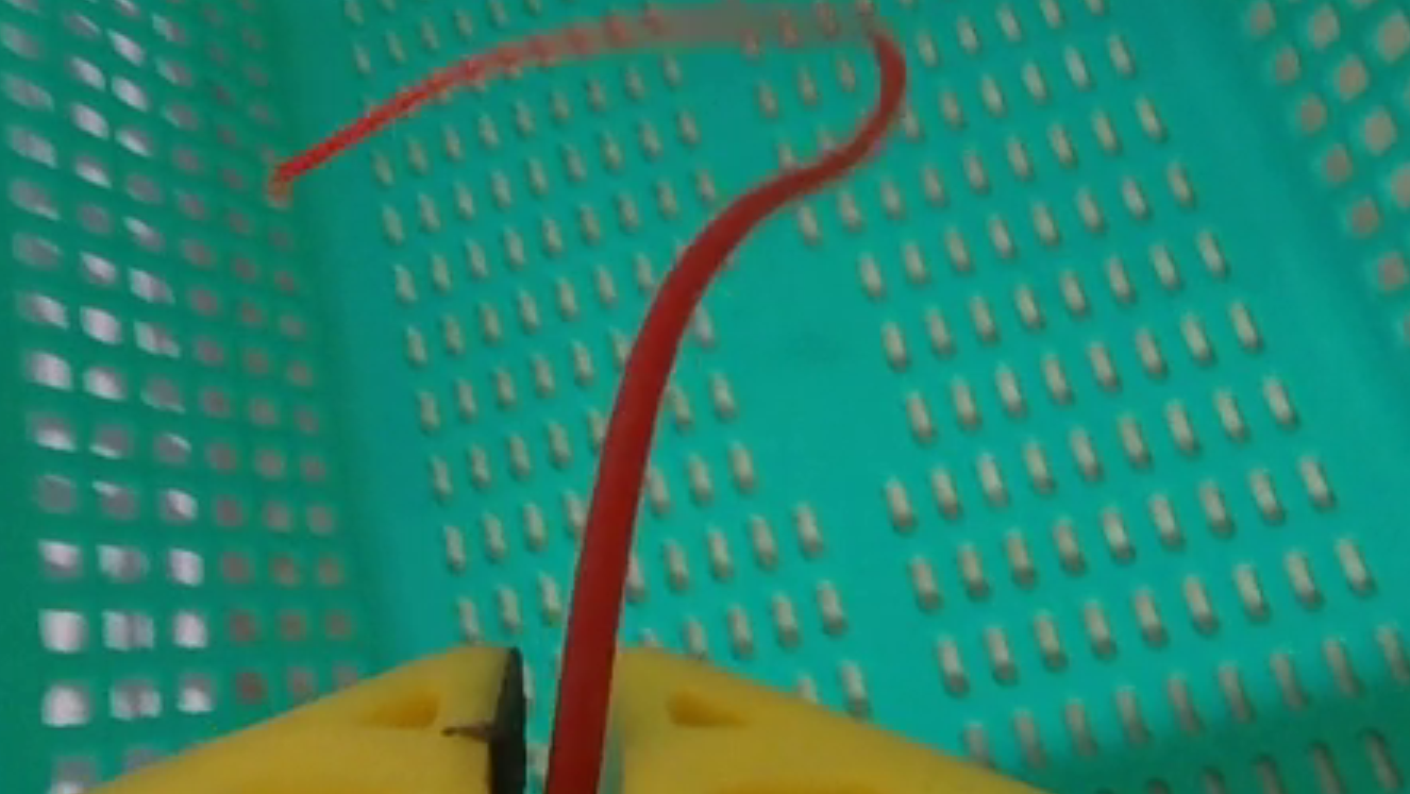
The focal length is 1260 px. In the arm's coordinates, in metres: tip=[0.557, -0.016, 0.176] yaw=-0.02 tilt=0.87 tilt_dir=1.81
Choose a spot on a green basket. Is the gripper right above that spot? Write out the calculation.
Green basket: at (100, 349)
Going straight down, the gripper lands at: (796, 719)
Gap right in the picture ≈ -0.105 m
Gap up in the picture ≈ 0.061 m
Picture right, in the arm's axes = (cos(yaw), sin(yaw)) = (cos(-0.02), sin(-0.02)) = (1.000, -0.020)
Picture up, in the arm's axes = (-sin(yaw), cos(yaw)) = (0.020, 1.000)
Move = gap right * picture right + gap up * picture up = -0.105 * (1.000, -0.020) + 0.061 * (0.020, 1.000) = (-0.104, 0.063) m
New position = tip + move = (0.557, -0.016) + (-0.104, 0.063) = (0.453, 0.047) m
Distance to move = sqrt((-0.104)^2 + 0.063^2) = 0.122 m
Lined up (within 0.02 m)? 0.122 >= 0.02, so no
